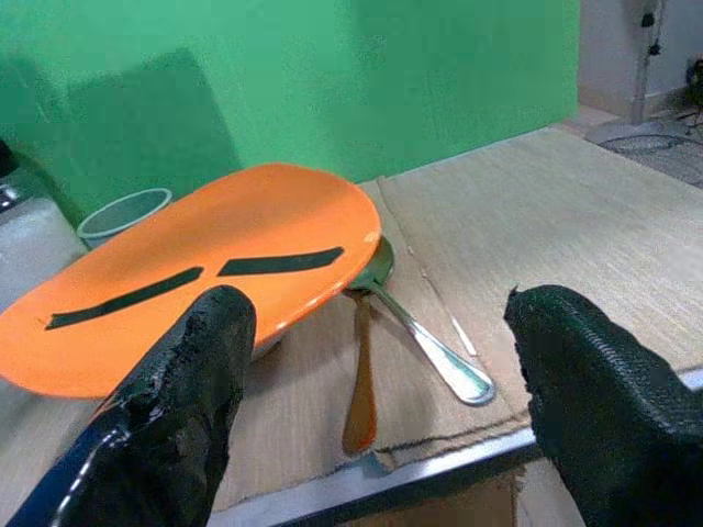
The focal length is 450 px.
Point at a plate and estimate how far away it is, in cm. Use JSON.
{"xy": [287, 233], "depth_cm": 28.9}
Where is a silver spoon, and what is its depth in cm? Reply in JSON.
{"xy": [475, 389], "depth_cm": 23.9}
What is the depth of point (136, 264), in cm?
31.3
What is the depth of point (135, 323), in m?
0.25
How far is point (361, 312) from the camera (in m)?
0.31
